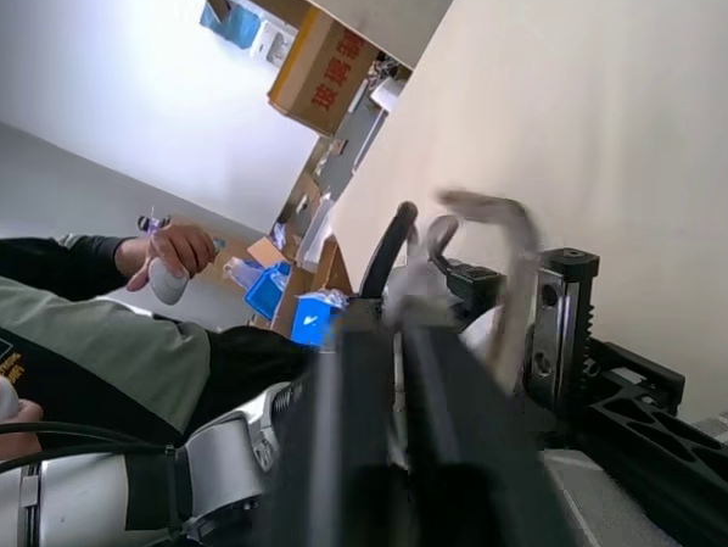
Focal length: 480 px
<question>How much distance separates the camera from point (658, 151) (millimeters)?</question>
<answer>It's about 266 mm away.</answer>
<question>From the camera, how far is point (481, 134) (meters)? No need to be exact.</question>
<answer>That's 0.44 m.</answer>
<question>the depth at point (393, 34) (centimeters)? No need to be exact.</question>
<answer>The camera is 92 cm from point (393, 34).</answer>
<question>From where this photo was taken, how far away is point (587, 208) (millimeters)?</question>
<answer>294 mm or so.</answer>
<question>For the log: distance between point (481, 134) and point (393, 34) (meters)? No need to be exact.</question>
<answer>About 0.59 m, straight-line.</answer>
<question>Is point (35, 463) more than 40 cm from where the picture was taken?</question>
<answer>No.</answer>
